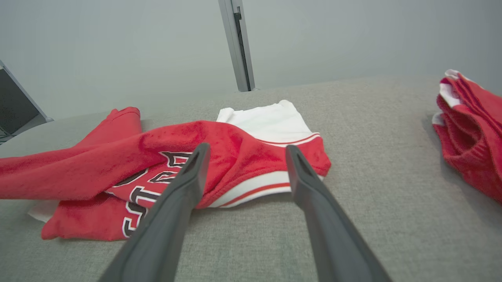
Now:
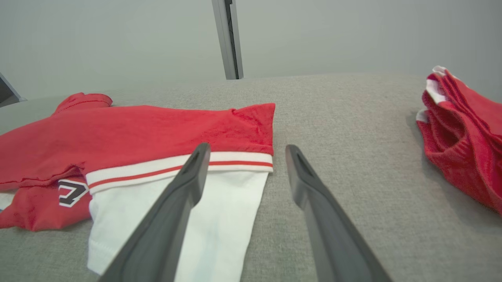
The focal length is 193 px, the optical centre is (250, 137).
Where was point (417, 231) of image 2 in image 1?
[439, 234]
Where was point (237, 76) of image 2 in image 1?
[249, 88]
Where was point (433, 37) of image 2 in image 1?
[444, 35]
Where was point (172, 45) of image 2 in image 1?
[187, 62]
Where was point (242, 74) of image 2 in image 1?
[254, 85]
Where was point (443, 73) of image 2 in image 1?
[456, 77]
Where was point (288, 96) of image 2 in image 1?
[302, 105]
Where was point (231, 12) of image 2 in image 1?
[241, 25]
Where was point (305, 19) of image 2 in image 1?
[313, 28]
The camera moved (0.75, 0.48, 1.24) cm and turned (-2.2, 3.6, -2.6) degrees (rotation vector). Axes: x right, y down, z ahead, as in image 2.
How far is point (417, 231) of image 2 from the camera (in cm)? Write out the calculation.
Same point in image 1: (439, 234)
Lens distortion: too large to triangulate
Depth by eye ≈ 13.5 cm
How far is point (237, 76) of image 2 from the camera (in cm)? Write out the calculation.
Same point in image 1: (249, 88)
Lens distortion: small
Corrected for the turn = (249, 88) rotated by (2.2, -3.6, 2.6) degrees = (239, 80)
Shift in y = 80 - 76 = 4 px, too small to triangulate
Depth by eye ≈ 69.8 cm
